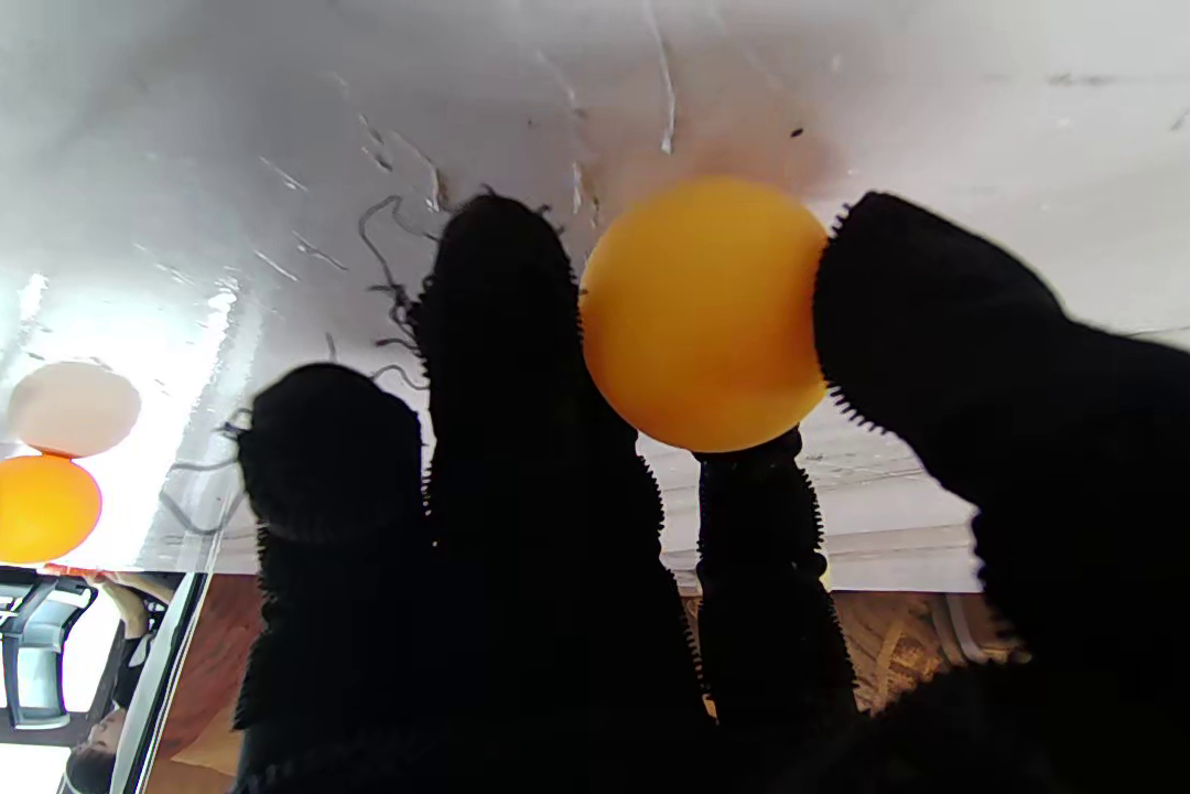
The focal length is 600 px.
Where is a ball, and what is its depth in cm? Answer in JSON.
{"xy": [30, 505], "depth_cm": 20.3}
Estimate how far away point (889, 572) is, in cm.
38.8
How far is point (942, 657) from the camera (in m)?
0.527
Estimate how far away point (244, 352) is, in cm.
14.7
